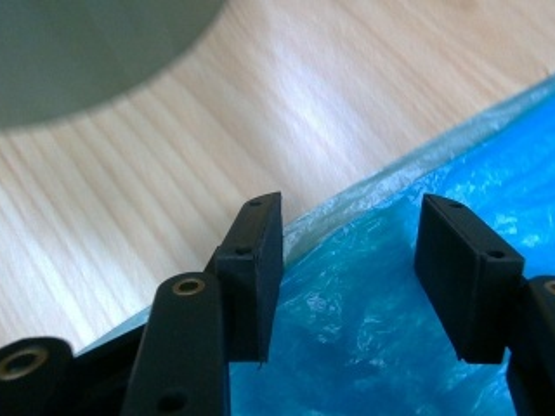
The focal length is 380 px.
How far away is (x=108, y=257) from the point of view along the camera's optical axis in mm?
112

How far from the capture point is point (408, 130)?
0.403 feet

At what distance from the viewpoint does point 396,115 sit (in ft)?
0.41

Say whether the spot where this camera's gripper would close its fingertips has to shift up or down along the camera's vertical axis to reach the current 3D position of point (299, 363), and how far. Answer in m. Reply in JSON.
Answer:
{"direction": "down", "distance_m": 0.035}

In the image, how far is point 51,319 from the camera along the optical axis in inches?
4.22

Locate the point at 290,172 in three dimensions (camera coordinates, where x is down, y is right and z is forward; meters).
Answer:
(-0.011, 0.004, 0.119)

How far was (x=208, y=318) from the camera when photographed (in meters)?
0.06

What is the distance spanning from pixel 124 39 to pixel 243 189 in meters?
0.05

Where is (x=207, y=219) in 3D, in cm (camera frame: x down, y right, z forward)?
(0.3, -2.1, 11.5)

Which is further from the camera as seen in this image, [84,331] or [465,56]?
[465,56]

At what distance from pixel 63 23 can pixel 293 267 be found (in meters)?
0.08

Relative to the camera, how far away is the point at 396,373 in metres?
0.10

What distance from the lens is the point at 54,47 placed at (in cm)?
10.1

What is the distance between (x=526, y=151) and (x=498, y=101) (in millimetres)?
21

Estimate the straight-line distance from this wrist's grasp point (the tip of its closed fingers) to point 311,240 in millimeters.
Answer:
10

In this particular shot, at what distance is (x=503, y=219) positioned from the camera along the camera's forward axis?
0.11 metres

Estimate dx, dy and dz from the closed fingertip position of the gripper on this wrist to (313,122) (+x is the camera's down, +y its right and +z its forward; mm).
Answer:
(-35, -8, 13)

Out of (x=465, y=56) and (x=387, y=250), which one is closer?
(x=387, y=250)

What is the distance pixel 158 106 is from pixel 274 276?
7.3cm

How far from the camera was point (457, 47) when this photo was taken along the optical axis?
5.21 inches

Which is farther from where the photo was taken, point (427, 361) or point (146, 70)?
point (146, 70)

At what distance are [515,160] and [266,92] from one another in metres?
0.09

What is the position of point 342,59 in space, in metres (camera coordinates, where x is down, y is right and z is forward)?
(-0.052, 0.023, 0.131)

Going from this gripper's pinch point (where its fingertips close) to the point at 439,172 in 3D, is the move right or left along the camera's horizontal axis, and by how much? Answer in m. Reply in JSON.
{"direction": "right", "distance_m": 0.033}

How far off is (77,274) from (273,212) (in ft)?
0.20
